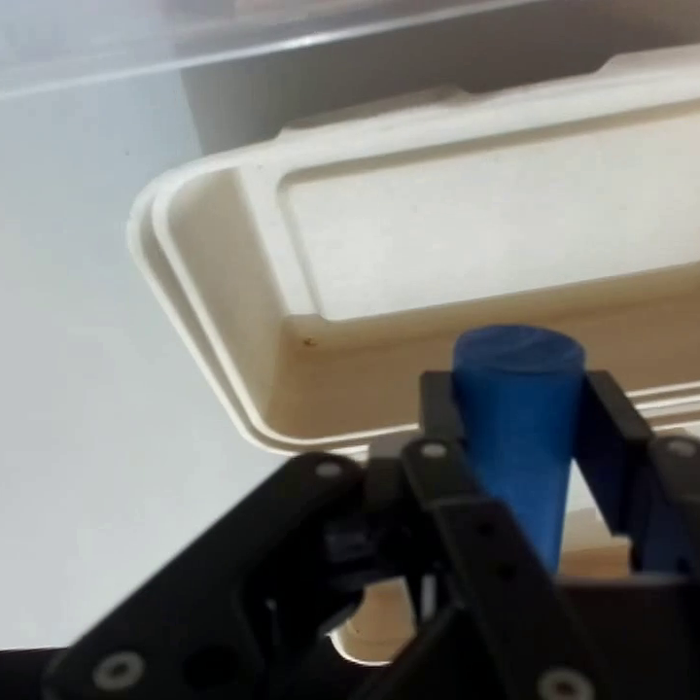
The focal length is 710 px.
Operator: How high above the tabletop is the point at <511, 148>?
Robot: Approximately 23 mm.
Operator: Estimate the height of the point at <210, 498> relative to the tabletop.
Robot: Approximately 0 mm.
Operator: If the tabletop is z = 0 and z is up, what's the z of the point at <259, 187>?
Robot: Approximately 27 mm.
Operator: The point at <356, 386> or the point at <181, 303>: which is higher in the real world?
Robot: The point at <181, 303>.
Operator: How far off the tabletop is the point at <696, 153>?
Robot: Approximately 19 mm.
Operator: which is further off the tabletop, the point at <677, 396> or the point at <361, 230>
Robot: The point at <677, 396>.
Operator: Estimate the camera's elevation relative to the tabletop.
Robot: Approximately 273 mm.
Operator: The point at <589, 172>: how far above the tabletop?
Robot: Approximately 19 mm.
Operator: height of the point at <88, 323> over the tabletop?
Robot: Approximately 0 mm.
